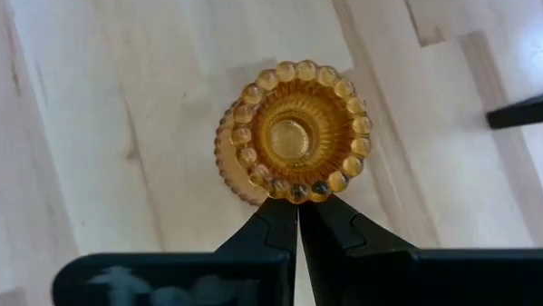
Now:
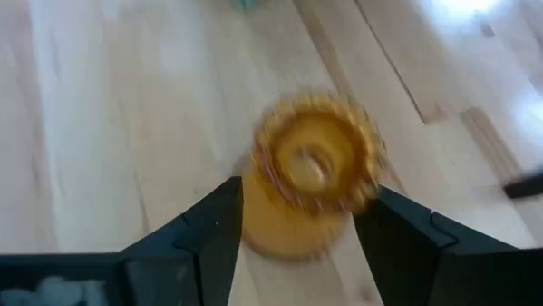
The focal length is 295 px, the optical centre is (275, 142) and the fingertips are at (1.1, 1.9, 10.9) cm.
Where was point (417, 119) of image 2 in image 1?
[414, 39]
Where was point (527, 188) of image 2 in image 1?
[509, 117]
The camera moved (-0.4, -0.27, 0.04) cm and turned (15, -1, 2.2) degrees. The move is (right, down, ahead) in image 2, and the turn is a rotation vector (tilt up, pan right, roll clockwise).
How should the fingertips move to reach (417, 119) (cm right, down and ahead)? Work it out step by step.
Same point in image 1: (414, 39)
Lens distortion: small
Without the rotation = (414, 39) rotated by (-15, 1, -2.2) degrees = (410, 115)
Shift in x = 410 − 417 = -7 px, too small to triangulate
Depth by eye ≈ 18.7 cm
Right of the camera = (x − centre x) × depth ÷ focal length = (417 − 275) × 18.7 ÷ 295 = 9.0 cm
Down from the camera = (y − centre y) × depth ÷ focal length = (119 − 142) × 18.7 ÷ 295 = -1.5 cm
Offset = (right, down, depth) − fingertips = (9.0, -1.5, 18.7) − (1.1, 1.9, 10.9) = (7.9, -3.4, 7.8) cm
If I closed now, would that point be between the fingertips? no
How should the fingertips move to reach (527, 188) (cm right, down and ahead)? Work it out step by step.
Same point in image 1: (509, 117)
Lens distortion: small
Without the rotation = (509, 117) rotated by (-15, 1, -2.2) degrees = (520, 186)
Shift in x = 520 − 527 = -7 px, too small to triangulate
Depth by eye ≈ 16.3 cm
Right of the camera ≈ 14.2 cm
Down from the camera ≈ 2.6 cm
Offset = (right, down, depth) − fingertips = (14.2, 2.6, 16.3) − (1.1, 1.9, 10.9) = (13.1, 0.7, 5.4) cm
If I closed now, would that point be between the fingertips? no
